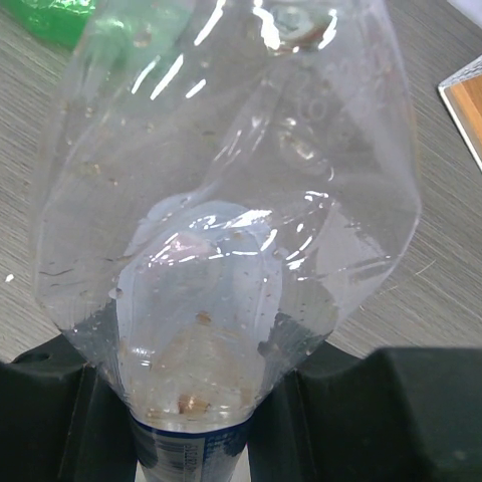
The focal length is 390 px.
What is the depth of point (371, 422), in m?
0.04
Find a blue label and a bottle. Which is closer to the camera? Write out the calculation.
Blue label: at (172, 456), depth: about 7.5 cm
Bottle: at (225, 198), depth: about 28.5 cm
Comparison: 7.5 < 28.5
Closer to the camera: blue label
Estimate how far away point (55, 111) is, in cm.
28.7
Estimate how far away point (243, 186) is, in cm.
29.1
